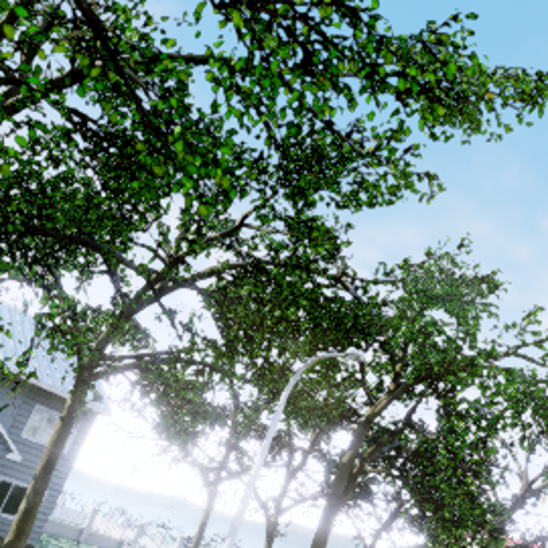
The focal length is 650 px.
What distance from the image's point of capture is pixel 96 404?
2832 cm

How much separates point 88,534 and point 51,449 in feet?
76.2

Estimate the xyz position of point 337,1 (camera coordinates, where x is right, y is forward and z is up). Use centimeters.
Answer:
(73, 697, 273)

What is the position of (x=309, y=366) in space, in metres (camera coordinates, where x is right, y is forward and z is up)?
(1.18, 19.00, -2.82)

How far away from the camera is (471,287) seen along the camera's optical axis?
73.1ft

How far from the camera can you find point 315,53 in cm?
788

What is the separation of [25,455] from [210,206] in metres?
17.7

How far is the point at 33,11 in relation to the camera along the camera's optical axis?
768 inches

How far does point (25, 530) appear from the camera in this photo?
18848 millimetres

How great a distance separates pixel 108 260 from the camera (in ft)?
48.7

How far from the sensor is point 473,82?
39.1 ft

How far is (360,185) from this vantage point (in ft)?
57.0

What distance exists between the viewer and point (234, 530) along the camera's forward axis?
643 inches

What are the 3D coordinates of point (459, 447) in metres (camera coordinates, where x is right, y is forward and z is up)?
(4.66, 15.17, -4.34)
